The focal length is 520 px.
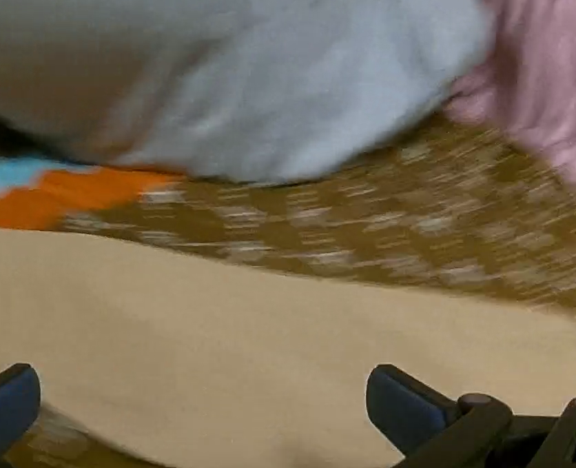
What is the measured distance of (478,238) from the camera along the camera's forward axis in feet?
1.647

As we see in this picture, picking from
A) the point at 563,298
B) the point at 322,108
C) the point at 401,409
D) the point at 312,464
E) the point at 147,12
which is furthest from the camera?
the point at 322,108

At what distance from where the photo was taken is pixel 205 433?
0.227m

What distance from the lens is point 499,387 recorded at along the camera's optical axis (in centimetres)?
31.3

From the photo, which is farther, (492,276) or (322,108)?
(322,108)

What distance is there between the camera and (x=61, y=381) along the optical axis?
23.2 cm

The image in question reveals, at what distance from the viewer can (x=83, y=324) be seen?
27.1 cm

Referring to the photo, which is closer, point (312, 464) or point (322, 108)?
point (312, 464)

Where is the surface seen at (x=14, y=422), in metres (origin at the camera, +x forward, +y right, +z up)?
(0.107, -0.066, -0.047)

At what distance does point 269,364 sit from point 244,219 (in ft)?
0.613

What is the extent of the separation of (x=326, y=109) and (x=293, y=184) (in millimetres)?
101

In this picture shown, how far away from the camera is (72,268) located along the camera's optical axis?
31.3 centimetres

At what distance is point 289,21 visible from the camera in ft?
1.631

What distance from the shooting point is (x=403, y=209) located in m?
0.520

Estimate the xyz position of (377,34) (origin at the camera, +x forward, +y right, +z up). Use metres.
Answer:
(0.599, 0.118, 0.246)

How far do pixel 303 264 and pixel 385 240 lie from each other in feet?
0.321

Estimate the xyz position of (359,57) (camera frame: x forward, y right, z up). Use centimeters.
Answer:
(58.1, 8.9, 20.8)

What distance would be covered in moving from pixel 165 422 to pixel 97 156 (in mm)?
319

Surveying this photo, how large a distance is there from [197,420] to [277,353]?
6.8 centimetres

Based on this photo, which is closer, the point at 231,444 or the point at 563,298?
the point at 231,444

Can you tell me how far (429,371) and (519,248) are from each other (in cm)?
26.1

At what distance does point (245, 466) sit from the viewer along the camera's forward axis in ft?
0.708

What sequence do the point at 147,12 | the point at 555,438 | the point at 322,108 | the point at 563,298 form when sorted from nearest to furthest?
the point at 555,438
the point at 147,12
the point at 563,298
the point at 322,108
